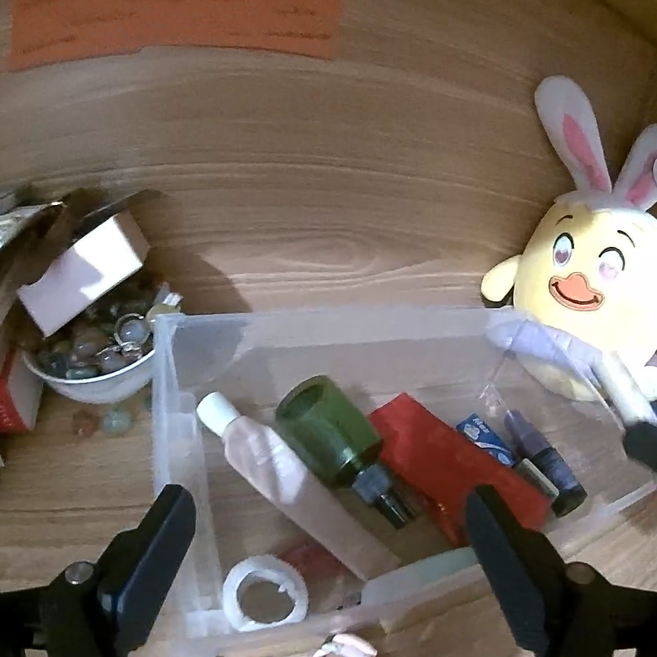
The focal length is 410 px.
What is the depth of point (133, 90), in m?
0.177
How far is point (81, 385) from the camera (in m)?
0.194
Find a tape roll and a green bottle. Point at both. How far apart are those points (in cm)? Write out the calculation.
Tape roll: at (269, 569), depth ≈ 16.7 cm
Green bottle: at (332, 437), depth ≈ 21.7 cm
Difference across the image ≈ 6.1 cm
Depth difference = 21.7 − 16.7 = 5.0 cm
Distance = √(difference across the image² + depth difference²) = √(6.1² + 5.0²) = 7.9 cm
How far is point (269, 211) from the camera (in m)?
0.269
